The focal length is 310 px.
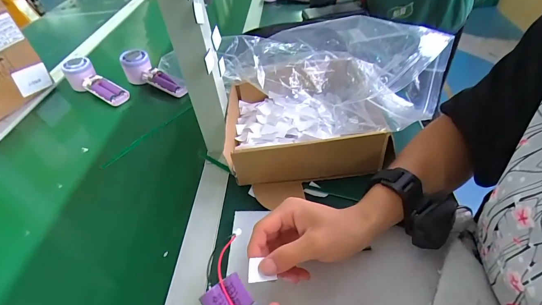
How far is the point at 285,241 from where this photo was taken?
31.3 centimetres

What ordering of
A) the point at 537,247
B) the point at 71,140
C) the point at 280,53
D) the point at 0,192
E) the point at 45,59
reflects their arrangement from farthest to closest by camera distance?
the point at 45,59 > the point at 71,140 > the point at 0,192 > the point at 280,53 > the point at 537,247

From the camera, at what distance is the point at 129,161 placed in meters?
0.629

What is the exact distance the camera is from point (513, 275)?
23.7 centimetres

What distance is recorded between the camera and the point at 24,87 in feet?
2.068

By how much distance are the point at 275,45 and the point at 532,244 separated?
37.5cm

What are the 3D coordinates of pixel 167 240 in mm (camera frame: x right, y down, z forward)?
(-234, 199, 698)

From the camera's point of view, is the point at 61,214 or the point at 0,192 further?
the point at 61,214

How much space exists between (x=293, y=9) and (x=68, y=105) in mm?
650

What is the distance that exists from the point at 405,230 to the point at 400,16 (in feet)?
2.149

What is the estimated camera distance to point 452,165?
366mm

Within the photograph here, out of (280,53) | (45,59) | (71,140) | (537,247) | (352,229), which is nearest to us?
(537,247)

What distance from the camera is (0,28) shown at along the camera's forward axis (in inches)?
22.76

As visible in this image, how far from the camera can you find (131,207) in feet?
2.204

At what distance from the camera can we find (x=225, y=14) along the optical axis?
2.002 metres

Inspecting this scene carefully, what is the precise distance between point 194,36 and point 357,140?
227 mm

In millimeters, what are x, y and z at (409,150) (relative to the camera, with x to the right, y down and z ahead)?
(176, -3, 383)

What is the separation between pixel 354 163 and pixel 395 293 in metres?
0.161

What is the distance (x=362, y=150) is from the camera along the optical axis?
0.385 m

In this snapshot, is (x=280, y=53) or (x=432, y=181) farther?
(x=280, y=53)

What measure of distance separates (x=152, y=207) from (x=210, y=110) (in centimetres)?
35.4

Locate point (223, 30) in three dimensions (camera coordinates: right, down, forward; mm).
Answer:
(-337, -870, 2183)

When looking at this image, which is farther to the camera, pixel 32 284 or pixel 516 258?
pixel 32 284
